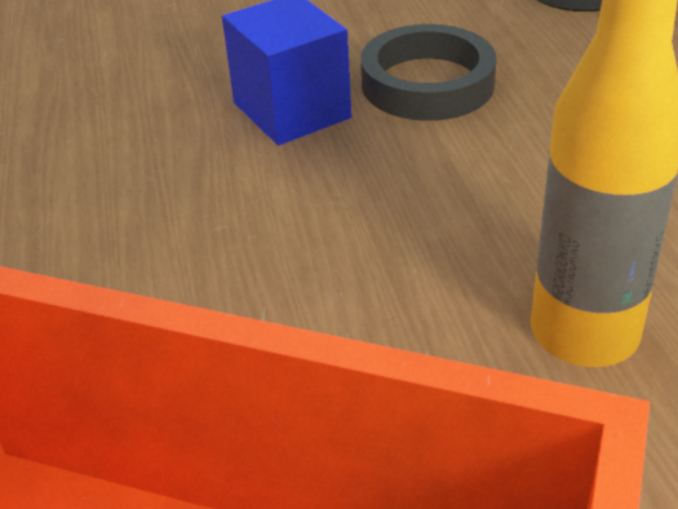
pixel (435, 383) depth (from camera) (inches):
13.4
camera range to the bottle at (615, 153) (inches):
16.1
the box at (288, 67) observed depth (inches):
24.8
